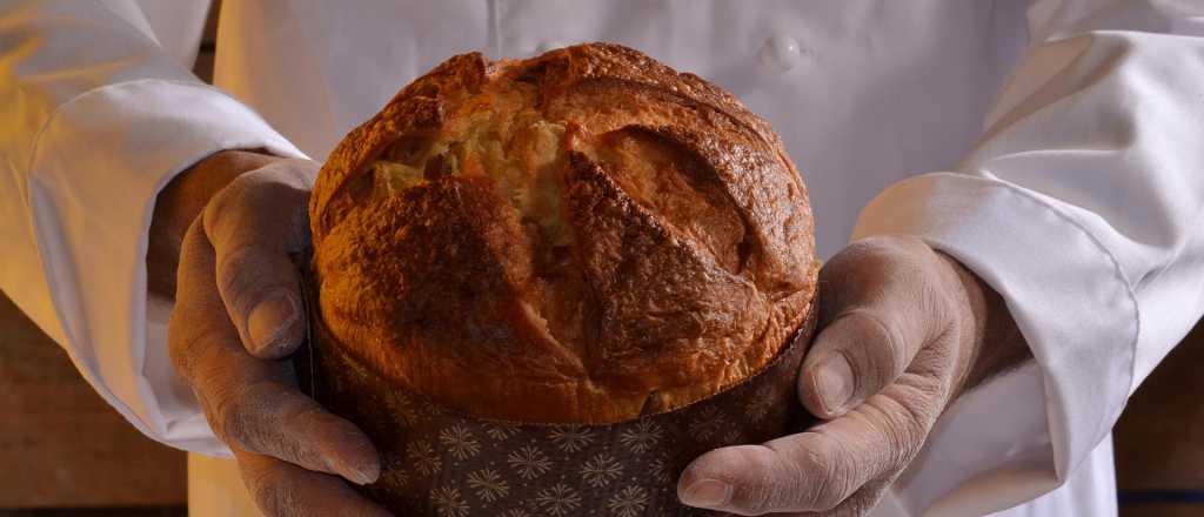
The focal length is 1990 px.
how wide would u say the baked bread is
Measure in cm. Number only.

16.2

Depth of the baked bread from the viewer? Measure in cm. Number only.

64.5

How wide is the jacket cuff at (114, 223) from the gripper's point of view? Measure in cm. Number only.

13.4

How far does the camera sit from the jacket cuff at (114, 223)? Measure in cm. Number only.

79.9

